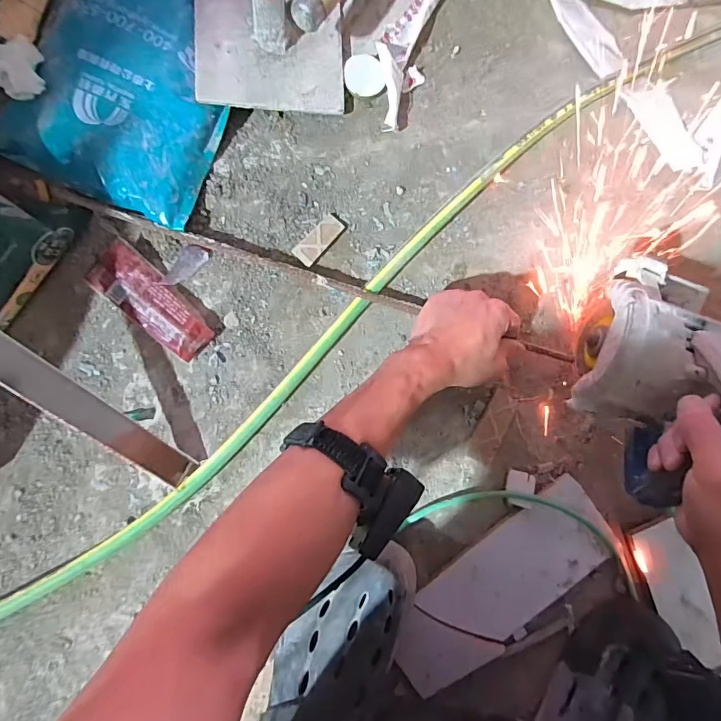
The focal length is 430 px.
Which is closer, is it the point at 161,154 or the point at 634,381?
the point at 634,381

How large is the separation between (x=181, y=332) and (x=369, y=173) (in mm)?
255

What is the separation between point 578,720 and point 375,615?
224 millimetres

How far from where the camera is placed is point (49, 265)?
430 millimetres

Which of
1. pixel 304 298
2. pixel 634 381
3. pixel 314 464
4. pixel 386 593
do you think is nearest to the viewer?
pixel 314 464

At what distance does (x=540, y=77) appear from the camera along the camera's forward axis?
0.456 metres

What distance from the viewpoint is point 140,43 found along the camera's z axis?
400 mm

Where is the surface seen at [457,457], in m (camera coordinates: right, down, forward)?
(0.108, 0.105, 0.467)

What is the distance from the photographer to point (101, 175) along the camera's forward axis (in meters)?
0.411

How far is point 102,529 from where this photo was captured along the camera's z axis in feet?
1.513

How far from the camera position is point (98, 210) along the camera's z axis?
434 millimetres

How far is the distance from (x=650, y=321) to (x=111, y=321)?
511 millimetres

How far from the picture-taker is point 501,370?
408mm

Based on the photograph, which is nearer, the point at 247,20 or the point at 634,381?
the point at 634,381

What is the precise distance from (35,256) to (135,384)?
0.147 m

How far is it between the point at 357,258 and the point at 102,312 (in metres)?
0.267

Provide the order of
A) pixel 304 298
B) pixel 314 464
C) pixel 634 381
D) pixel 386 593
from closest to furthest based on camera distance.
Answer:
pixel 314 464, pixel 634 381, pixel 386 593, pixel 304 298

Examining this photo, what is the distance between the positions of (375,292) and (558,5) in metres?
0.405

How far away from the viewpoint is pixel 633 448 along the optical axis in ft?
1.262

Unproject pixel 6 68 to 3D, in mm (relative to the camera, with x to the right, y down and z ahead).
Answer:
(-298, -249, 367)

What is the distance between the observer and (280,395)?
459 mm

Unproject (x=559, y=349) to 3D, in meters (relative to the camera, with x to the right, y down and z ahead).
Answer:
(0.227, -0.014, 0.466)

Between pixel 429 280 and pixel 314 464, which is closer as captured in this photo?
pixel 314 464
